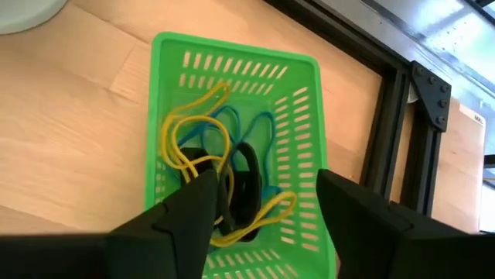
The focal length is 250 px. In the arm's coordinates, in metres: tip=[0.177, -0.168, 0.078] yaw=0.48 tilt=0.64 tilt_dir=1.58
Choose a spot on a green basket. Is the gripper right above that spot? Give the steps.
Green basket: at (272, 77)
Where the gripper would land: (228, 184)
Gap right in the image ≈ 0.031 m
Gap up in the image ≈ 0.081 m
Image right, in the arm's axes = (cos(yaw), sin(yaw)) = (cos(0.48), sin(0.48)) = (0.887, 0.462)
Image up, in the arm's axes = (-sin(yaw), cos(yaw)) = (-0.462, 0.887)
Move = gap right · image right + gap up · image up = 0.031 · (0.887, 0.462) + 0.081 · (-0.462, 0.887) = (-0.010, 0.086) m
New position = tip + move = (0.177, -0.168) + (-0.010, 0.086) = (0.167, -0.082) m
Distance to move = √((-0.010)² + 0.086²) = 0.087 m
Lined up (within 0.02 m)? 0.087 ≥ 0.02, so no
